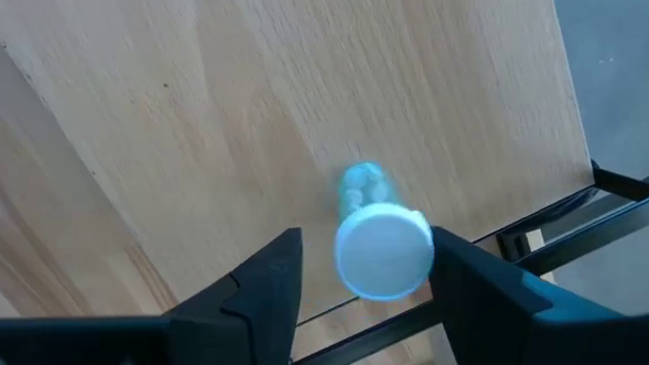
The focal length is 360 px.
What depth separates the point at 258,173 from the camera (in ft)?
0.482

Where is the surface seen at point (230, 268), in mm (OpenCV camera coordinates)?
(-41, 37, 157)

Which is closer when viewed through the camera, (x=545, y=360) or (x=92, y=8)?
(x=545, y=360)

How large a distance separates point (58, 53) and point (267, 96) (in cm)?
7.3

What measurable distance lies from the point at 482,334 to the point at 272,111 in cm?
10.5

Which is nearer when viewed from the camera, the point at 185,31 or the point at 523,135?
the point at 185,31

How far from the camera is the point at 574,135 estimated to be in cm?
15.9

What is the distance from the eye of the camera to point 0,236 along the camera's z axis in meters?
0.288

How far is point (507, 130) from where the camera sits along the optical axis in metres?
0.155

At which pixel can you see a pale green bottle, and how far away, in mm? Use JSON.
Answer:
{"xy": [378, 237], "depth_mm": 89}

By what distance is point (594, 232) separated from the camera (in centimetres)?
13.5

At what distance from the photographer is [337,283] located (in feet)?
0.555

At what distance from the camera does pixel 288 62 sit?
0.137 metres

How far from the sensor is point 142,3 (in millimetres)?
125

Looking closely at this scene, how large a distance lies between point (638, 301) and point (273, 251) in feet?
6.533

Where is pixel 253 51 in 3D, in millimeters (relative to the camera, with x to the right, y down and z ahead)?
(-26, -49, 134)

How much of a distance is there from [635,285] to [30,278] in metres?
1.945

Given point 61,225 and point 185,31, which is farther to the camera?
point 61,225
